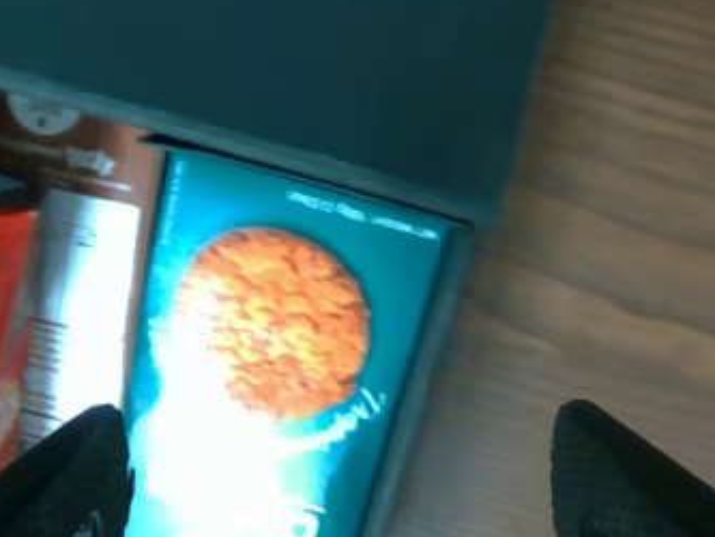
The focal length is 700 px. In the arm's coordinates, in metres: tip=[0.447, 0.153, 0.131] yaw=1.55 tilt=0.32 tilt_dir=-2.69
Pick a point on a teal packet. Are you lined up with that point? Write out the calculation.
Teal packet: pixel (290, 278)
Where the gripper would land: (383, 282)
Offset right in the image ~ -0.025 m
Offset up in the image ~ 0.000 m
Image right, in the arm's axes = (cos(yaw), sin(yaw)) = (cos(1.55), sin(1.55)) = (0.021, 1.000)
Image up, in the arm's axes = (-sin(yaw), cos(yaw)) = (-1.000, 0.021)
Move = offset right * image right + offset up * image up = -0.025 * (0.021, 1.000) + 0.000 * (-1.000, 0.021) = (-0.001, -0.025) m
Goal = tip + move = (0.447, 0.153) + (-0.001, -0.025) = (0.446, 0.128) m
Distance to move = sqrt((-0.001)**2 + (-0.025)**2) = 0.025 m
Lined up (within 0.02 m)? 0.025 >= 0.02, so no
